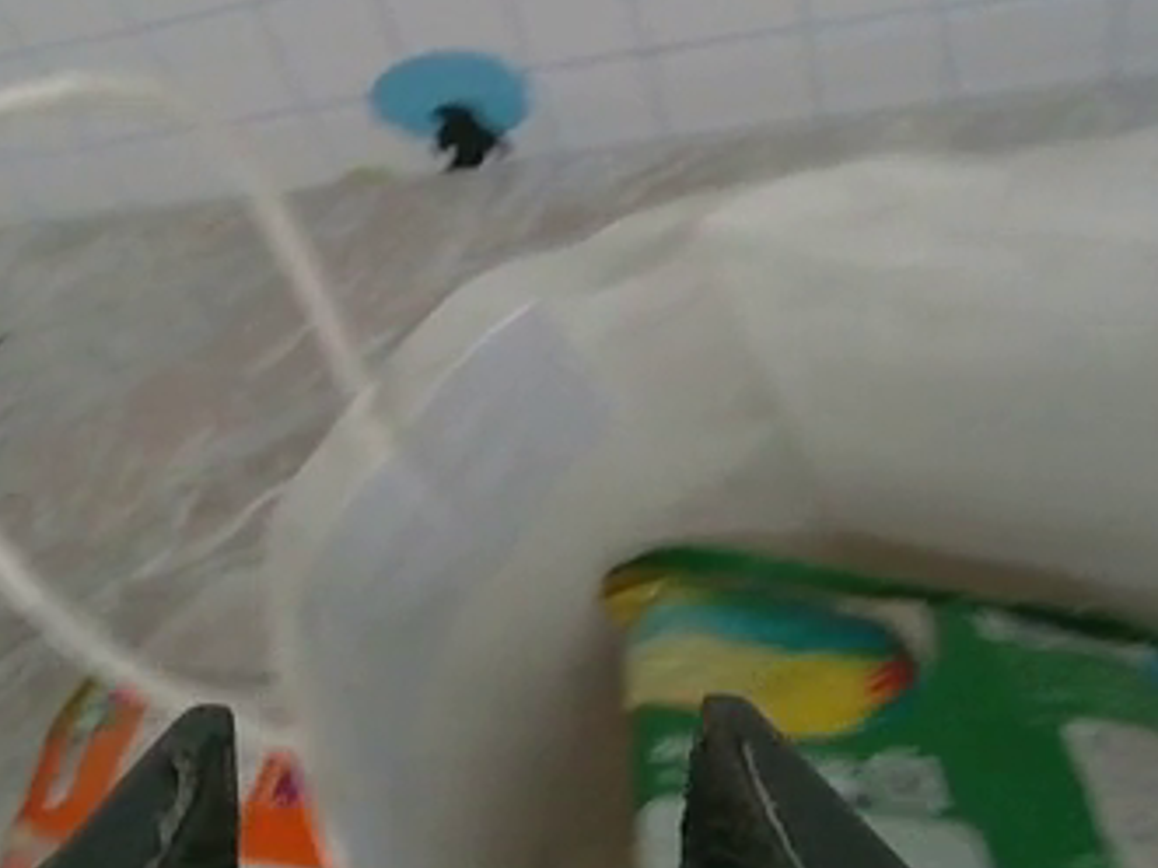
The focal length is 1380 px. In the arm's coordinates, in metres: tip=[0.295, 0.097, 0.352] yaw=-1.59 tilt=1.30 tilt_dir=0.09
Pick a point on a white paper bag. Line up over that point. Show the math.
White paper bag: at (1124, 344)
Spot straight below the gripper: below the image
Offset right in the image ≈ 0.081 m
Offset up in the image ≈ 0.129 m
Image right, in the arm's axes = (cos(yaw), sin(yaw)) = (cos(-1.59), sin(-1.59)) = (-0.019, -1.000)
Image up, in the arm's axes = (-sin(yaw), cos(yaw)) = (1.000, -0.019)
Move = offset right × image right + offset up × image up = 0.081 × (-0.019, -1.000) + 0.129 × (1.000, -0.019) = (0.127, -0.083) m
New position = tip + move = (0.295, 0.097) + (0.127, -0.083) = (0.422, 0.014) m
Length of the move = √(0.127² + (-0.083)²) = 0.152 m
Already lined up (within 0.02 m)? 0.152 ≥ 0.02, so no
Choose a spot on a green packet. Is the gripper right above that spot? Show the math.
Green packet: at (953, 827)
Spot straight below the gripper: below the image
Offset right in the image ≈ 0.029 m
Offset up in the image ≈ 0.062 m
Image right, in the arm's axes = (cos(yaw), sin(yaw)) = (cos(-1.59), sin(-1.59)) = (-0.019, -1.000)
Image up, in the arm's axes = (-sin(yaw), cos(yaw)) = (1.000, -0.019)
Move = offset right × image right + offset up × image up = 0.029 × (-0.019, -1.000) + 0.062 × (1.000, -0.019) = (0.061, -0.030) m
New position = tip + move = (0.295, 0.097) + (0.061, -0.030) = (0.356, 0.067) m
Length of the move = √(0.061² + (-0.030)²) = 0.068 m
Lined up (within 0.02 m)? 0.068 ≥ 0.02, so no
